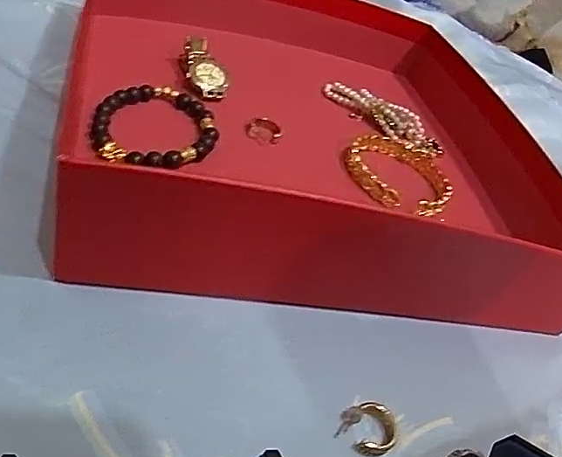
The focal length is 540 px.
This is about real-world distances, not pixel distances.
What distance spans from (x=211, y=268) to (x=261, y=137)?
0.112 metres

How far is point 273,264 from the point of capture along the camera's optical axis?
17.2 cm

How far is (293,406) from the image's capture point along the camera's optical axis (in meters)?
0.158

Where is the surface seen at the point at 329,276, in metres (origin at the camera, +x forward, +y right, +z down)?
(0.181, 0.016, 0.016)

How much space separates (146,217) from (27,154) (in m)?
0.089

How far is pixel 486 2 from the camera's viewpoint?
1.674 feet

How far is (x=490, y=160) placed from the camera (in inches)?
12.45

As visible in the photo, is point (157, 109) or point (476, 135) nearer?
point (157, 109)

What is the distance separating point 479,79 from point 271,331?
0.795ft

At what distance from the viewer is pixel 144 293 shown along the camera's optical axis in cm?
16.9

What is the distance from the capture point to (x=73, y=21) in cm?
30.4

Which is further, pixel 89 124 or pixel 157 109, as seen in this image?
pixel 157 109

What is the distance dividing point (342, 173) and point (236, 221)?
124 millimetres

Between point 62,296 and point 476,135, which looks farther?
point 476,135

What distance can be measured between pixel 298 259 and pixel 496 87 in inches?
13.18

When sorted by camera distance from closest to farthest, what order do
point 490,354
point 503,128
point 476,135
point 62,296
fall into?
point 62,296
point 490,354
point 503,128
point 476,135

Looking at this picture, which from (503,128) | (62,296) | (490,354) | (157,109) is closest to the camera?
(62,296)

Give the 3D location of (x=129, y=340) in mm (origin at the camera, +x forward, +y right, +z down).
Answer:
(154, -45, 33)

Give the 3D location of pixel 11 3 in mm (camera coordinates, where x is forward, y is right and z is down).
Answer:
(297, -161, -155)

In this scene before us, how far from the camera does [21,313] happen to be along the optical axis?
14.7 cm

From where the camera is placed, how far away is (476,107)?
0.331m

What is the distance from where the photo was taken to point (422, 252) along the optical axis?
0.180m

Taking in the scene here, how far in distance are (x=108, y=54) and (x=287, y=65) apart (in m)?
0.117
